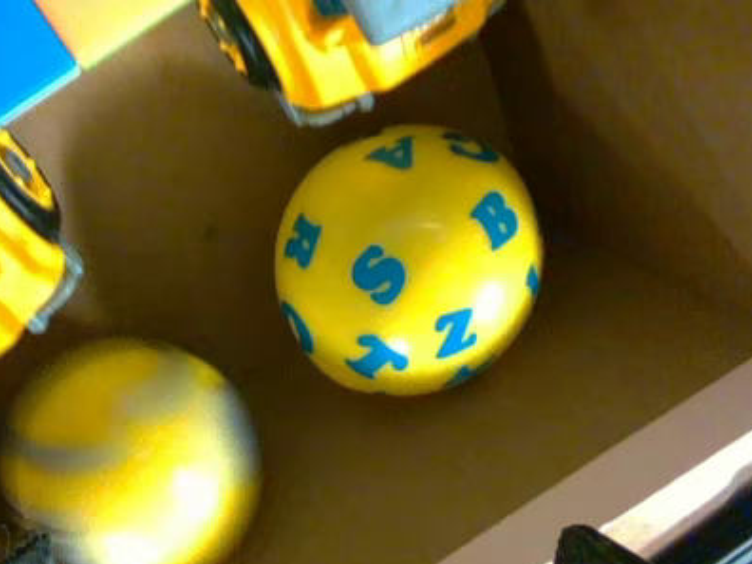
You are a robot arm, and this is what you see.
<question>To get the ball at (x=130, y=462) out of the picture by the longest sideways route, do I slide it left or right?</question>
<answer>right</answer>
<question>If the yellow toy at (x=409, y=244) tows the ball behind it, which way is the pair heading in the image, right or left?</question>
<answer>right</answer>
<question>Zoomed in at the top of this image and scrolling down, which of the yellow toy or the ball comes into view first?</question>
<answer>the yellow toy</answer>
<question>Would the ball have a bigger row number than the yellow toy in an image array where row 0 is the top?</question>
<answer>yes</answer>
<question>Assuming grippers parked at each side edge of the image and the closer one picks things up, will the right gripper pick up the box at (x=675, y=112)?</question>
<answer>yes</answer>
